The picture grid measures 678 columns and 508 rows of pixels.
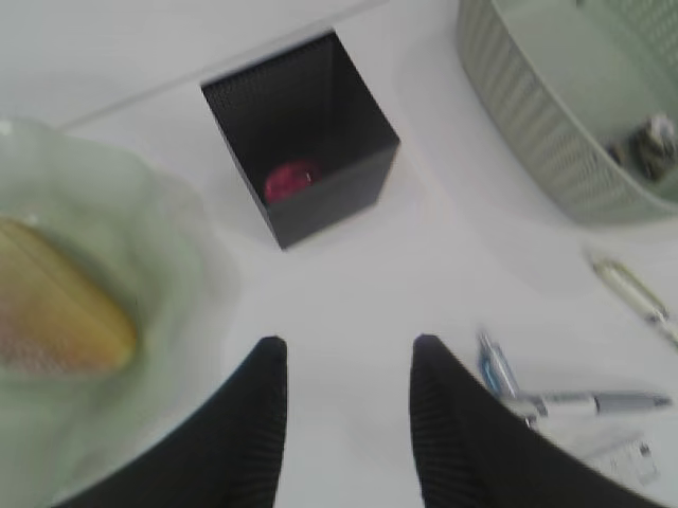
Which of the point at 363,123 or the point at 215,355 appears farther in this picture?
the point at 215,355

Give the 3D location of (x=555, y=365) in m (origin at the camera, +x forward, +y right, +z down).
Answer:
(0.326, 0.134, 0.080)

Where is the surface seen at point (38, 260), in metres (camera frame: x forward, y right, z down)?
(0.277, -0.159, 0.013)

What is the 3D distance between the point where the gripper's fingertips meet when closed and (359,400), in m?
0.21

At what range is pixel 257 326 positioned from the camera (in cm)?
32.6

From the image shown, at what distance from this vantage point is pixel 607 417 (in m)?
0.32

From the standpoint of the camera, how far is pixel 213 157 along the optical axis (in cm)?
35.2

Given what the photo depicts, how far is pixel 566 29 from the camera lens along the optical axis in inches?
15.11

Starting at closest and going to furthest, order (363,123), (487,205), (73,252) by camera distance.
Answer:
(363,123), (73,252), (487,205)

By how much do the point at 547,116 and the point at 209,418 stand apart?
0.846ft

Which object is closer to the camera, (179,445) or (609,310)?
(179,445)

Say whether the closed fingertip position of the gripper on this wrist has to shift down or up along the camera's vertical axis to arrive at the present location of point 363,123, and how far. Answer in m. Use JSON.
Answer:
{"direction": "up", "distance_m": 0.091}

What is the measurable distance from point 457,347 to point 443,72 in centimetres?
19.3

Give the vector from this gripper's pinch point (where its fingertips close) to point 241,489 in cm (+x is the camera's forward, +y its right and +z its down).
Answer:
(-4.5, -1.6, 0.4)

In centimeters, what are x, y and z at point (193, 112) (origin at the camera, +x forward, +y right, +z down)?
(36.0, -10.1, -8.5)

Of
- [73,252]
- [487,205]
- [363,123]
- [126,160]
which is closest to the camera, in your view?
[363,123]

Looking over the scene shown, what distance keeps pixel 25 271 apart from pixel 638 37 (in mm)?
423

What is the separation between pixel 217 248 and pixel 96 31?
0.18 meters

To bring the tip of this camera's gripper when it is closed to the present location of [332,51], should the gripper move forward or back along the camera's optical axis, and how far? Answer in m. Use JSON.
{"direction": "forward", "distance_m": 0.145}

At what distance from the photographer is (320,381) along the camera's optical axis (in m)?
0.32

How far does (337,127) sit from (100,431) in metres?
0.22

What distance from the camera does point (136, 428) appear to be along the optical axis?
29.0 centimetres

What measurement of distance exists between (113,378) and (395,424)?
0.17m

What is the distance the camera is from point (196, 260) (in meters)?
0.29

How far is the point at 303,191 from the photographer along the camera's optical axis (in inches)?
9.30

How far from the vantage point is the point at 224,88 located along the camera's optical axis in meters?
0.25

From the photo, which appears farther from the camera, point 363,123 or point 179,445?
point 363,123
